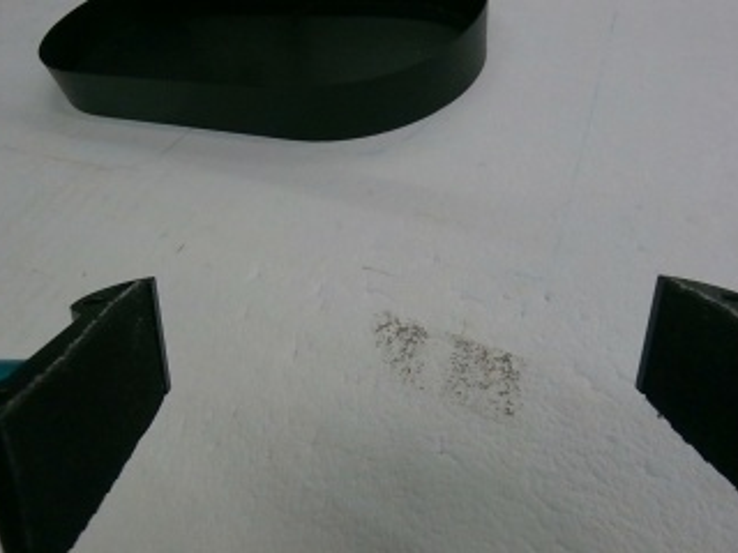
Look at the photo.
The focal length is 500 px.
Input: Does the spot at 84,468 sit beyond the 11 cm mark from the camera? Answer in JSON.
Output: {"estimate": false}
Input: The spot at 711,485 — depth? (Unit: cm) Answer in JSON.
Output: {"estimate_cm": 12.7}
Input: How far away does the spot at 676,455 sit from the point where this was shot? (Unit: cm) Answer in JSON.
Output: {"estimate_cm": 13.3}
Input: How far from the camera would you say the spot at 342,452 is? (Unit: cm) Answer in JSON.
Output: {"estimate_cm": 14.6}
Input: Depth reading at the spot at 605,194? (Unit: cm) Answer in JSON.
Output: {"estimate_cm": 19.6}
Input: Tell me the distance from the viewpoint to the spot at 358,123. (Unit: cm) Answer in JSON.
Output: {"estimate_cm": 23.9}
